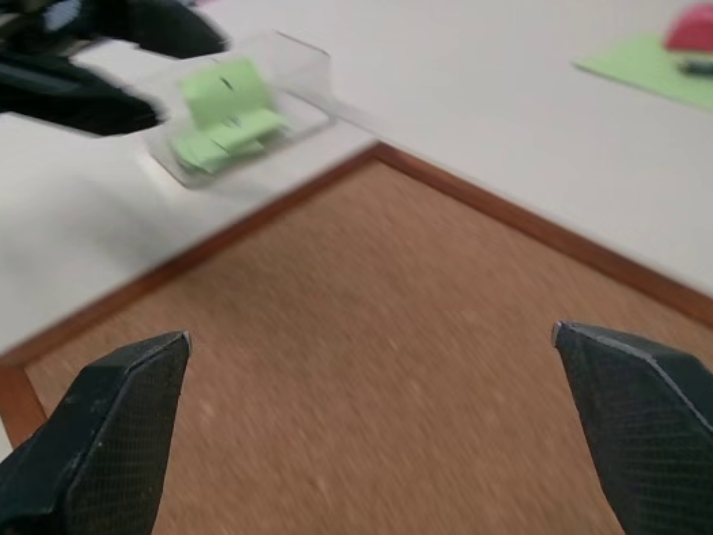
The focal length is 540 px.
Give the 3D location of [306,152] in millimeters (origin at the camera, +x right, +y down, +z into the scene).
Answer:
(-40, -90, 423)

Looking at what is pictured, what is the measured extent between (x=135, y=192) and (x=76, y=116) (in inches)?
7.63

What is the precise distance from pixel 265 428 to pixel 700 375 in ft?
0.629

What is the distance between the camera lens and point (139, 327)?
0.287 m

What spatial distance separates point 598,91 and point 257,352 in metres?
0.375

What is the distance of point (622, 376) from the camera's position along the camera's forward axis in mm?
82

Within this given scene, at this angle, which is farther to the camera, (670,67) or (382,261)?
(670,67)

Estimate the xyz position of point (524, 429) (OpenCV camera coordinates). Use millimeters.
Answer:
(70, 68, 225)

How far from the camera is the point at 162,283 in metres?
0.314

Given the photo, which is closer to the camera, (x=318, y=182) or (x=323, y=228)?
(x=323, y=228)

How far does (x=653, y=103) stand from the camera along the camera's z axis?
1.455ft

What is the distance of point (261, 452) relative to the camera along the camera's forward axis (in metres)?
0.225

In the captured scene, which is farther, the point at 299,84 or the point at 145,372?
the point at 299,84

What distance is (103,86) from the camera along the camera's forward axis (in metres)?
0.210

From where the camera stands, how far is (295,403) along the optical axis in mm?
242

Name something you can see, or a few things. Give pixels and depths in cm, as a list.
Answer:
- green note (227,106): 43.8 cm

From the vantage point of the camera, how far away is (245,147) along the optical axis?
0.423 meters

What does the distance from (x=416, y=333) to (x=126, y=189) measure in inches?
10.32
